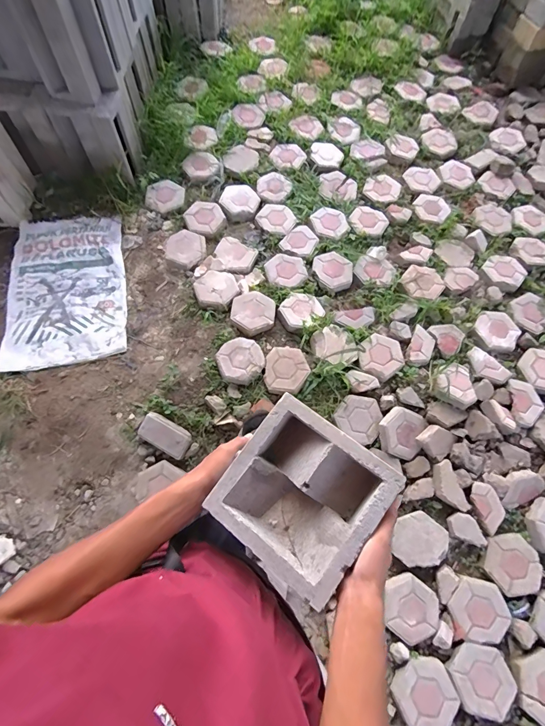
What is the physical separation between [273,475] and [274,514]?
58 millimetres

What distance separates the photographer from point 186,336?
1589 millimetres

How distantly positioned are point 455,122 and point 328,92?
798 mm

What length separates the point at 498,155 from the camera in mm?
2053

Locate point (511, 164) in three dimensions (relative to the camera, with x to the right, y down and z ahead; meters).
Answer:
(1.369, -1.139, 2.024)

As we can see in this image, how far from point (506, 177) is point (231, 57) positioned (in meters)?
1.836

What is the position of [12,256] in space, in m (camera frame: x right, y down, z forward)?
(-1.230, -0.502, 1.671)

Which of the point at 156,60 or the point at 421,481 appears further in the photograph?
the point at 156,60

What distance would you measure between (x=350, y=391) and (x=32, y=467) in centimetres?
132.8

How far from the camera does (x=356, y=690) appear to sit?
1.221ft

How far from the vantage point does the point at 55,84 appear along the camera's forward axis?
1545 mm

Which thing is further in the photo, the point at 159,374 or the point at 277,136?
the point at 277,136

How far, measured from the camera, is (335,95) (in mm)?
2208

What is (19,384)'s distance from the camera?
4.736 feet

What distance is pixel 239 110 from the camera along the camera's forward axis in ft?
7.009

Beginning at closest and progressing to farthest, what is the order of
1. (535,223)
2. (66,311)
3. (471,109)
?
(66,311)
(535,223)
(471,109)

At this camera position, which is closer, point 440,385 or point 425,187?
point 440,385

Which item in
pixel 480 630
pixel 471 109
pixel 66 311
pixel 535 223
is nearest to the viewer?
pixel 480 630

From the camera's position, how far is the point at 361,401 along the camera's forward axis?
59.16 inches

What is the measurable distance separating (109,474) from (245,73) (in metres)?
2.481

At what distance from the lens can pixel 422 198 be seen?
1.923 meters

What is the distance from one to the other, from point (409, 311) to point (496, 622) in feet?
4.120

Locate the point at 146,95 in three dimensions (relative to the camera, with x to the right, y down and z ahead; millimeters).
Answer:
(-681, -1449, 1910)
